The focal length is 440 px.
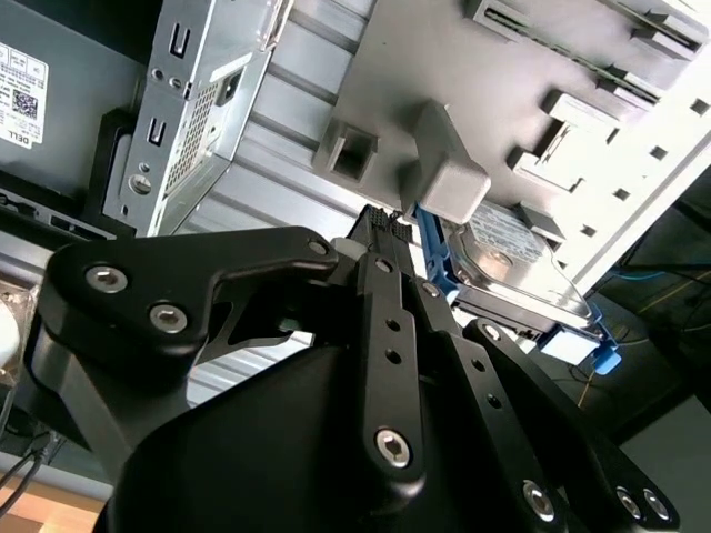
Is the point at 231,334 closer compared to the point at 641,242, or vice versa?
the point at 231,334

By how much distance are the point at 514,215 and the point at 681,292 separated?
135.3 centimetres

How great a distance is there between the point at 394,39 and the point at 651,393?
1808 millimetres

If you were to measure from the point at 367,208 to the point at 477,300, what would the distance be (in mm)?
103

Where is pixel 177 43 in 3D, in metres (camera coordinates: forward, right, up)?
(0.160, -0.065, 0.081)

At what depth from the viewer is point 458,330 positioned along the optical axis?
11.5cm

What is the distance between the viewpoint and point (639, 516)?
0.255ft

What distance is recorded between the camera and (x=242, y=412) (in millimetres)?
67

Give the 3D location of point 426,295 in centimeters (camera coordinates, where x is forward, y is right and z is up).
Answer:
(12.4, 2.0, -0.9)

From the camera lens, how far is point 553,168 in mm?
338

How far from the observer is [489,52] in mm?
308

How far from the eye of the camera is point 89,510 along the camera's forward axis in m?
0.927

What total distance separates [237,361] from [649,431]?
6.016 ft

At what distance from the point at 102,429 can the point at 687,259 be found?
1.596 metres

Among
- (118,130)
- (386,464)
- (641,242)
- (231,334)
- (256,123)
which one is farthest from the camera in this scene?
(641,242)

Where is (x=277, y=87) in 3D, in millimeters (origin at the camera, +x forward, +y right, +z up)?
(332, -58, 134)

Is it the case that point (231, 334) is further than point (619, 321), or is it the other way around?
point (619, 321)

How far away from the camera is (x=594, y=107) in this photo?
1.053 feet

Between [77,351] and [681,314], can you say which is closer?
[77,351]

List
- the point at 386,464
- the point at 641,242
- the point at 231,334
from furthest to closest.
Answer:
the point at 641,242 > the point at 231,334 > the point at 386,464

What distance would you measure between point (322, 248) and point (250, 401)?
0.053 meters

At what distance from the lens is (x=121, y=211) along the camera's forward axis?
0.201 m

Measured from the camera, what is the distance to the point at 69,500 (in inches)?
36.17
